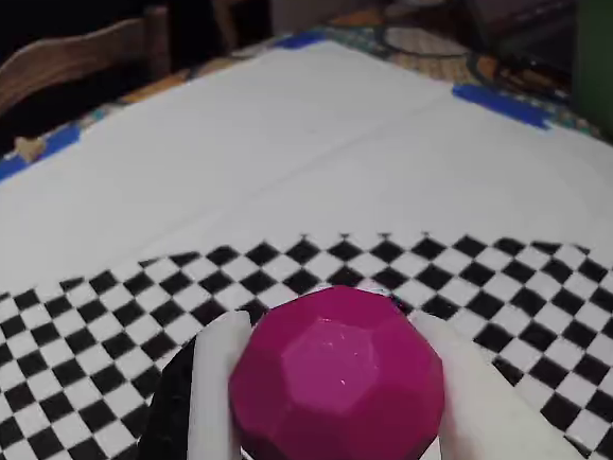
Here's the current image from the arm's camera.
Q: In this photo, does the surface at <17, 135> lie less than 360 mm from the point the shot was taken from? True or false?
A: false
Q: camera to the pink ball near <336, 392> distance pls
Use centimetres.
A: 7.9 cm
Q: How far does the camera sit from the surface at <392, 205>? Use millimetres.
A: 429 mm
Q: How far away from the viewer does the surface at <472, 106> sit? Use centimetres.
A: 55.5 cm
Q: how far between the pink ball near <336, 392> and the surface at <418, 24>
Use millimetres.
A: 784 mm
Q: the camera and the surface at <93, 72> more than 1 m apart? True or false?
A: false
